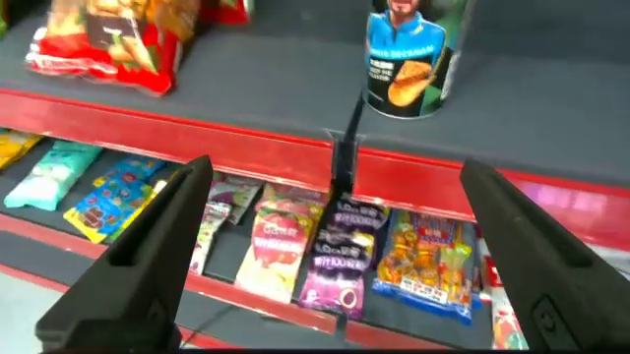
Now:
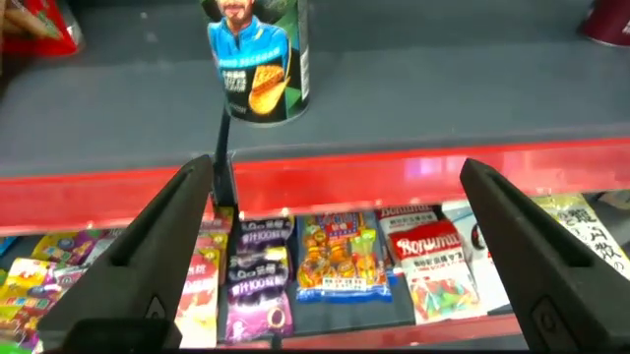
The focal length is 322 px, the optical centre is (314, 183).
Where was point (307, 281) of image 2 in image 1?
[386, 275]
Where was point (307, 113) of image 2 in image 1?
[440, 114]
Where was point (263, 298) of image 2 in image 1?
[340, 277]
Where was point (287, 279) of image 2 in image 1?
[368, 267]
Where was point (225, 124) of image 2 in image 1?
[359, 109]
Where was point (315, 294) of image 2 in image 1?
[391, 290]
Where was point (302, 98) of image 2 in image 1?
[440, 99]
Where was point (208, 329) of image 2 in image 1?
[286, 287]
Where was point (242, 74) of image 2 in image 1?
[389, 65]
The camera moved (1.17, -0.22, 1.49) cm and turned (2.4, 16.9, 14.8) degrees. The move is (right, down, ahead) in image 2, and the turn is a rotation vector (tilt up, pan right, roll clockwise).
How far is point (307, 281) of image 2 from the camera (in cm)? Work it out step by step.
Same point in image 1: (386, 275)
Lens distortion: small
Corrected for the turn = (386, 275) rotated by (-2.4, -16.9, -14.8) degrees = (313, 278)
Shift in x = 313 - 307 = 6 px, too small to triangulate
Estimated depth ≈ 53.0 cm
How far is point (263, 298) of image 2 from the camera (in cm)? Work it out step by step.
Same point in image 1: (340, 277)
Lens distortion: small
Corrected for the turn = (340, 277) rotated by (-2.4, -16.9, -14.8) degrees = (271, 295)
Shift in x = 271 - 263 = 8 px, too small to triangulate
Estimated depth ≈ 52.3 cm
